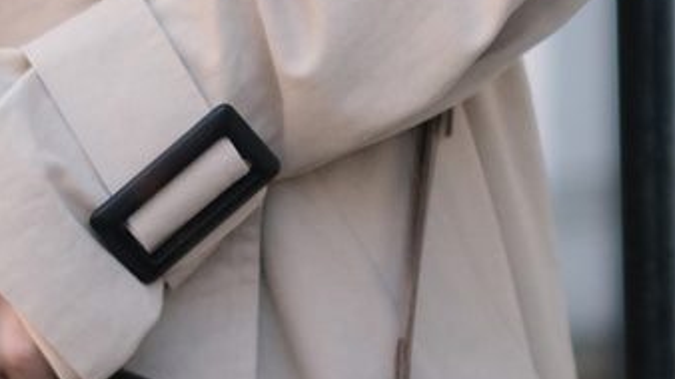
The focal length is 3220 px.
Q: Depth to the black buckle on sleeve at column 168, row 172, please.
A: approx. 1.22 m
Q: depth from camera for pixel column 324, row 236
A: approx. 1.26 m
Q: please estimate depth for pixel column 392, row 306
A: approx. 1.26 m
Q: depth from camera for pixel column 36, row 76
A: approx. 1.23 m
